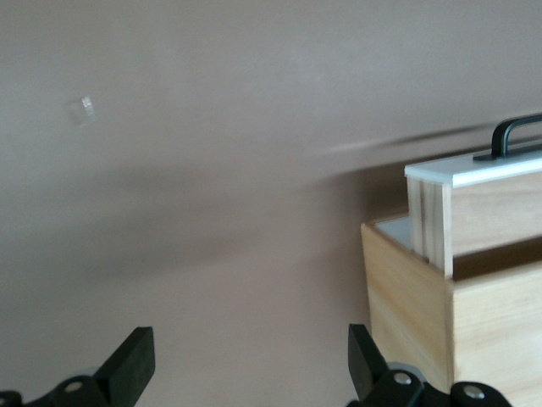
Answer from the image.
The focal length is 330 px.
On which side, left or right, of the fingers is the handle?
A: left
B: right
B
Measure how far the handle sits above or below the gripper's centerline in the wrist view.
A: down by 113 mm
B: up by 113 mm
B
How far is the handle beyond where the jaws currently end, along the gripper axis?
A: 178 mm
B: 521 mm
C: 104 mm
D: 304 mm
A
